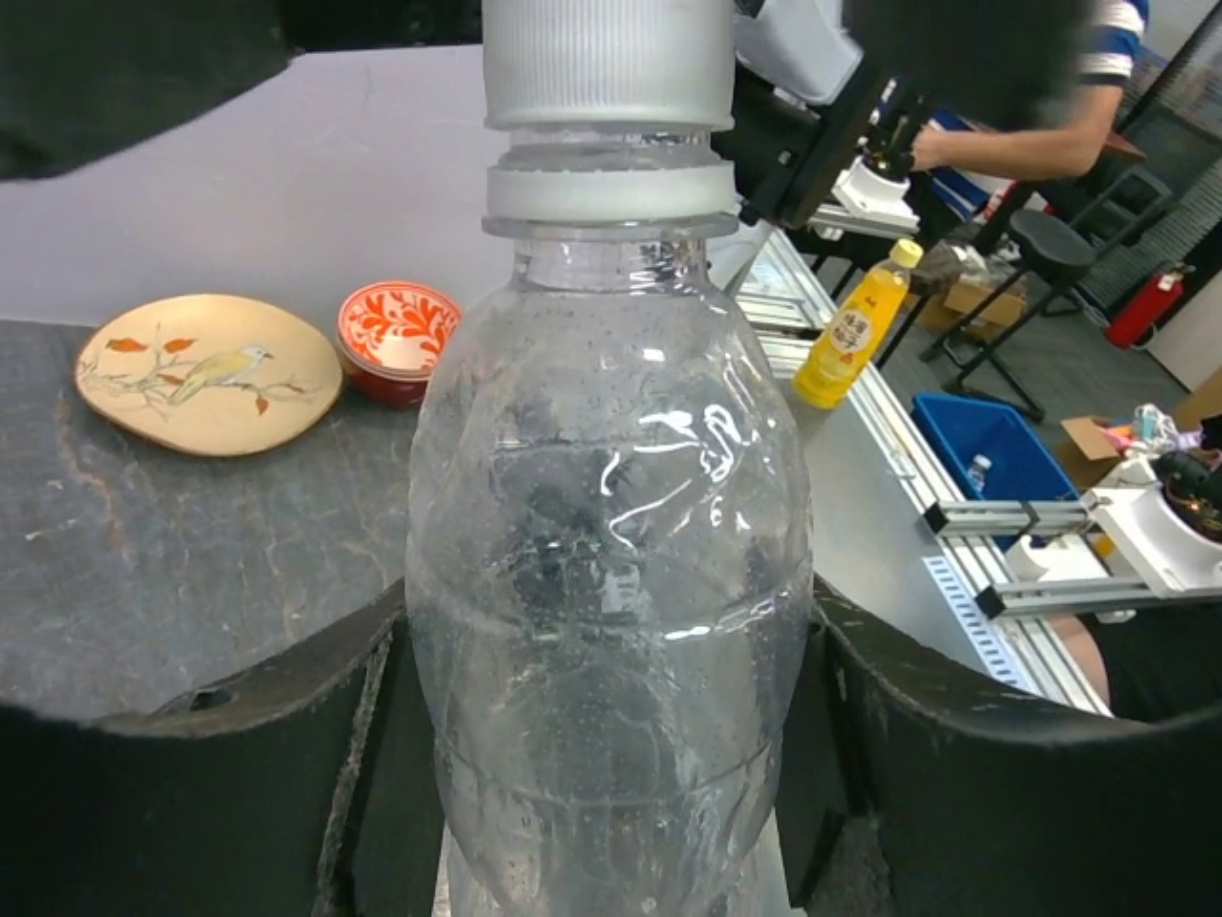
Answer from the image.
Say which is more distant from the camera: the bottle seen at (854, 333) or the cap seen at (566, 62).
The bottle.

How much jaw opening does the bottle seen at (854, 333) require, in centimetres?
~5.9 cm.

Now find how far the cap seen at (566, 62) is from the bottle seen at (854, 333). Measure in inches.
~32.7 in.

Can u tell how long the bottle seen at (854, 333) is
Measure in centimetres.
~21.8 cm.

